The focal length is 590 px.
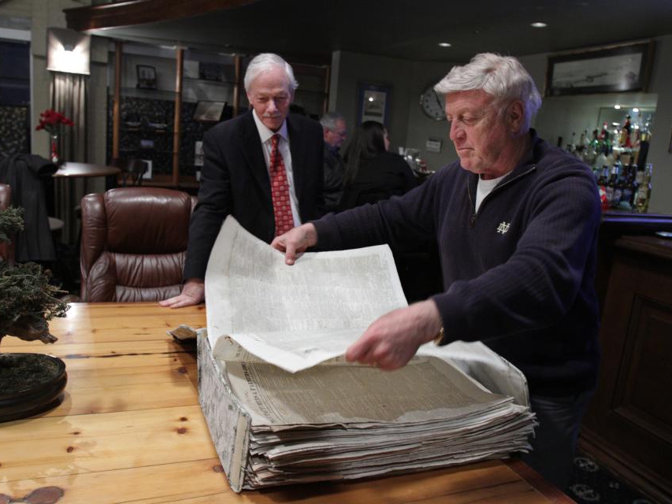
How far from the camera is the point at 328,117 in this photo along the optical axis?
4.94 meters

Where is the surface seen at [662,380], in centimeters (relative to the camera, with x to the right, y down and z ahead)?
(131, 52, 239)

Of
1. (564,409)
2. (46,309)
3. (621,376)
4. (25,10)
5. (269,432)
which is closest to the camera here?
(269,432)

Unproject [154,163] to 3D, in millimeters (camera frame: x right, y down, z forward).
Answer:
(-2421, -1179, 7867)

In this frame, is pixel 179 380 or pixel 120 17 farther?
pixel 120 17

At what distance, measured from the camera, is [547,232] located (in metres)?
0.92

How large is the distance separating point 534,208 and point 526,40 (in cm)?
513

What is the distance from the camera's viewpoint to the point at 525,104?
114cm

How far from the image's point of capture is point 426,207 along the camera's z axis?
1452mm

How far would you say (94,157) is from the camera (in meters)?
7.81

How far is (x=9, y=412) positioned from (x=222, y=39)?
22.5 ft

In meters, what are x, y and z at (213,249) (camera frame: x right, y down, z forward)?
(-0.22, -0.01, 1.09)

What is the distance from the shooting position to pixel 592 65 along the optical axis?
5.63m

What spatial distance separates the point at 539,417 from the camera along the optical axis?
46.2 inches

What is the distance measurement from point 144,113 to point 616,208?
5977 mm

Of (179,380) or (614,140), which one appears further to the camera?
(614,140)

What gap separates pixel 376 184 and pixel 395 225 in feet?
8.95

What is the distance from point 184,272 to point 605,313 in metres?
1.92

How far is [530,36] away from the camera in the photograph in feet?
17.7

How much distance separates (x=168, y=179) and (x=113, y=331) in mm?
6821

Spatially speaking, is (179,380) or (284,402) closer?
(284,402)

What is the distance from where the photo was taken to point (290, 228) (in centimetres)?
221

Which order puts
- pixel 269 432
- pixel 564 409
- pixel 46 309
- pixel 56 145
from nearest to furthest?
pixel 269 432 → pixel 46 309 → pixel 564 409 → pixel 56 145
